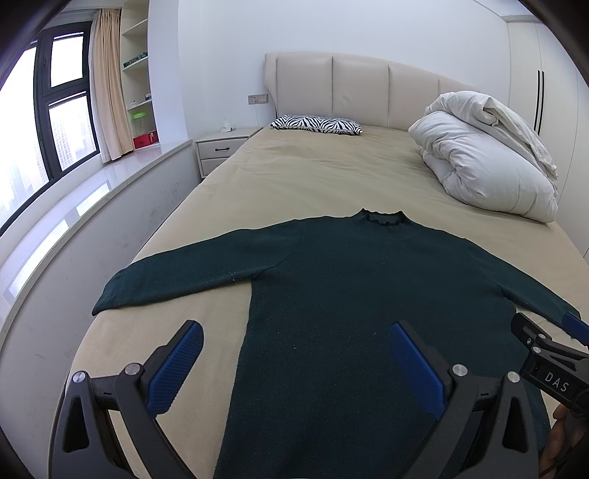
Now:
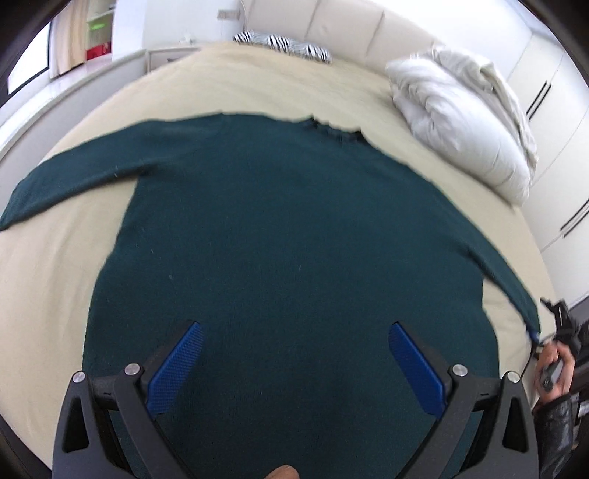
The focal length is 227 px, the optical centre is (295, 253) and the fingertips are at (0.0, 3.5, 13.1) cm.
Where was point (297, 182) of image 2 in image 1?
[365, 273]
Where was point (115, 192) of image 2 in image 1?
[235, 291]
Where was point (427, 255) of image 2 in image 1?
[465, 306]
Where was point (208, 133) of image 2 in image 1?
[292, 240]
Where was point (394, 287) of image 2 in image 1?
[442, 334]
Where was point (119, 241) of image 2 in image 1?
[251, 328]
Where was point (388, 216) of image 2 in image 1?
[432, 283]
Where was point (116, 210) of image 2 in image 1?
[240, 305]
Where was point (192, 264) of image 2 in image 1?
[308, 339]
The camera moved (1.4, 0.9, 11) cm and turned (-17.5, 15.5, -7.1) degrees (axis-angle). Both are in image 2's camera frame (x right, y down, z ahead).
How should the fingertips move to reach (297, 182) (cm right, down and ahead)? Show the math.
Same point in image 1: (365, 273)
Lens distortion: too large to triangulate
Depth ≈ 22.9 cm
Right of the camera ≈ 0.2 cm
Down from the camera ≈ -7.5 cm
Offset = (right, down, depth) - fingertips = (0.2, -7.5, 22.9) - (0.0, 3.5, 13.1) = (0.2, -11.0, 9.8) cm
If I closed now, would that point be between the fingertips? no
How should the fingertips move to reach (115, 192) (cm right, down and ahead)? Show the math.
Same point in image 1: (235, 291)
Lens distortion: too large to triangulate
Depth ≈ 17.6 cm
Right of the camera ≈ -18.9 cm
Down from the camera ≈ -6.5 cm
Offset = (right, down, depth) - fingertips = (-18.9, -6.5, 17.6) - (0.0, 3.5, 13.1) = (-18.9, -10.0, 4.5) cm
If I closed now, would that point be between the fingertips? no
